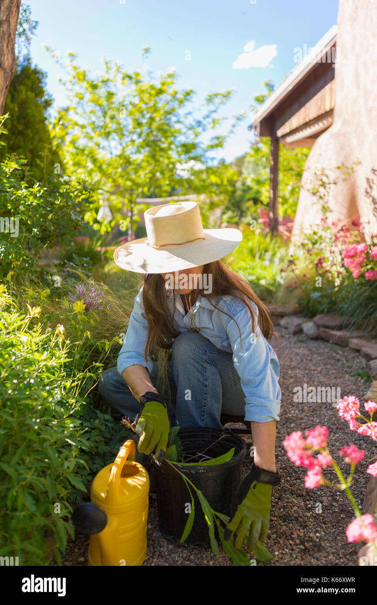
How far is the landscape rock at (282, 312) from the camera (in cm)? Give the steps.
Endpoints: (269, 315), (298, 306)
Actual size ≈ 36.1 cm
Size in the image = √((298 - 269)² + (315 - 306)²) = 30 px
Focal length ≈ 440 px
Depth = focal length · actual size / size in the image = 440 · 36.1 / 30 = 529.5 cm
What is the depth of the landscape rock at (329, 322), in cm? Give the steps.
Endpoints: (312, 319), (342, 323)
Actual size ≈ 31.2 cm
Size in the image = √((342 - 312)² + (323 - 319)²) = 30 px
Depth = focal length · actual size / size in the image = 440 · 31.2 / 30 = 457.6 cm
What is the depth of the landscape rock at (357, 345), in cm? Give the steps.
Endpoints: (349, 338), (367, 344)
Actual size ≈ 16.7 cm
Size in the image = √((367 - 349)² + (344 - 338)²) = 19 px
Depth = focal length · actual size / size in the image = 440 · 16.7 / 19 = 386.7 cm
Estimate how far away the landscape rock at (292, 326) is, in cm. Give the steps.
Endpoints: (279, 322), (305, 322)
Actual size ≈ 29.3 cm
Size in the image = 305 - 279 = 26 px
Depth = focal length · actual size / size in the image = 440 · 29.3 / 26 = 495.8 cm
